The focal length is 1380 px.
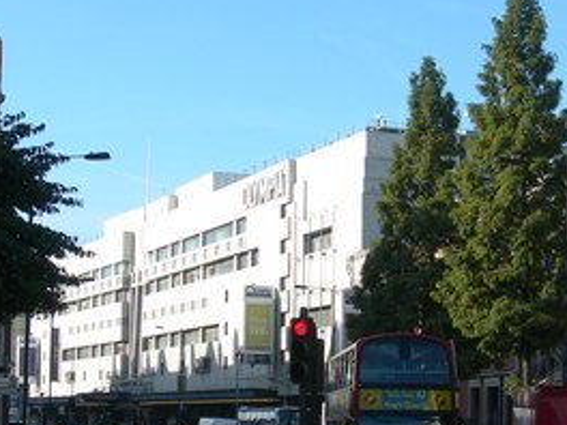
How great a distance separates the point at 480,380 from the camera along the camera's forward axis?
230 feet

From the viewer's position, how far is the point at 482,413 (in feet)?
230

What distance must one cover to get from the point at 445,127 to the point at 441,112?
1.99 ft

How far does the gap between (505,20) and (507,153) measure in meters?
4.44

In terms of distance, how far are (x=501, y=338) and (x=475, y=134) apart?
24.9ft

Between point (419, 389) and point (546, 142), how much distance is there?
13405 millimetres

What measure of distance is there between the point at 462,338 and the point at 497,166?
7734 millimetres

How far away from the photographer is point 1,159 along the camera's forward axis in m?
25.8

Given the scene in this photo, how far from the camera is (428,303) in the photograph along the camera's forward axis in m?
51.3

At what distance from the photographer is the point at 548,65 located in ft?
146

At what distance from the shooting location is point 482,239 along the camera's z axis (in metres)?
43.4

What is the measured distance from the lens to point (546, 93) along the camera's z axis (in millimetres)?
44307

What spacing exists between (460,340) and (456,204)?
4.86m

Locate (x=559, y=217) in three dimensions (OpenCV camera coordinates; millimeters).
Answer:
(8394, 176, 42329)

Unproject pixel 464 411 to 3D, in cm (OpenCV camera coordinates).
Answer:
(968, 1059, 7339)

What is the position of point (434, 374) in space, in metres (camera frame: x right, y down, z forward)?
(3.63, 3.88, 33.02)

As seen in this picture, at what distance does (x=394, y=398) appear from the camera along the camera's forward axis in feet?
108

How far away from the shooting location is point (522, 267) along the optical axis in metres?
42.8
